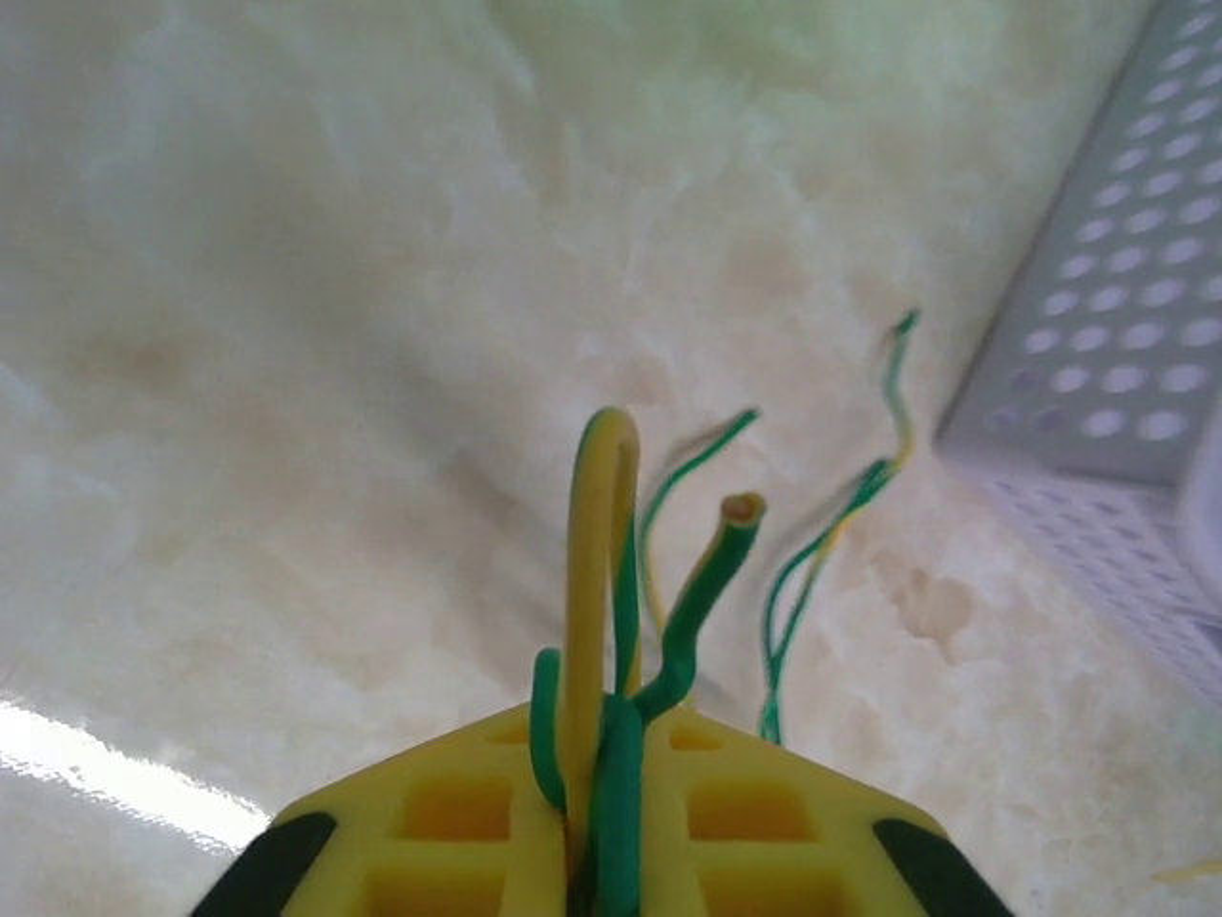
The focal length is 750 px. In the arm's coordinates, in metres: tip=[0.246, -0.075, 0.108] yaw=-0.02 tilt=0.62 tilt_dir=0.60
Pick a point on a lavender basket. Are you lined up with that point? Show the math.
Lavender basket: at (1127, 363)
Spot straight below the gripper: (400, 572)
Offset right in the image ~ 0.190 m
Offset up in the image ~ 0.051 m
Image right, in the arm's axes = (cos(yaw), sin(yaw)) = (cos(-0.02), sin(-0.02)) = (1.000, -0.020)
Image up, in the arm's axes = (-sin(yaw), cos(yaw)) = (0.020, 1.000)
Move = offset right * image right + offset up * image up = 0.190 * (1.000, -0.020) + 0.051 * (0.020, 1.000) = (0.191, 0.047) m
Target = tip + move = (0.246, -0.075) + (0.191, 0.047) = (0.437, -0.028) m
Distance to move = sqrt(0.191**2 + 0.047**2) = 0.197 m
Lined up (within 0.02 m)? 0.197 >= 0.02, so no
